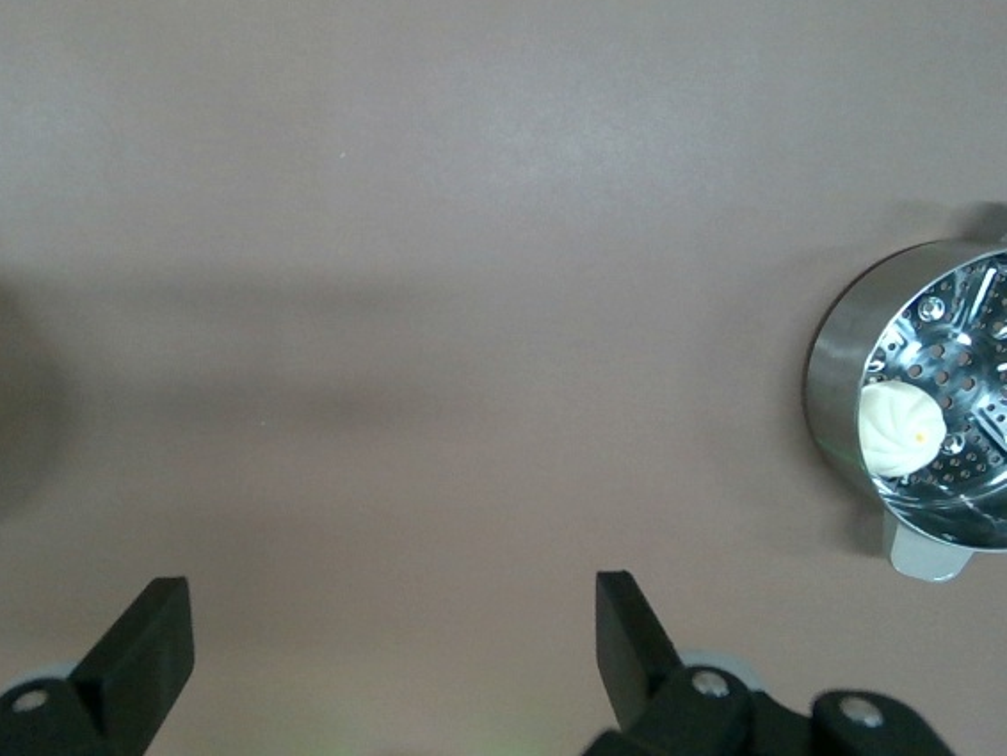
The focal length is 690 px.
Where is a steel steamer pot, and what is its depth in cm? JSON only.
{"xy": [861, 338], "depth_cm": 52.2}
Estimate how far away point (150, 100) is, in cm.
55.4
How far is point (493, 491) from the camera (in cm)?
60.9
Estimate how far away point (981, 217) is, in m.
0.551
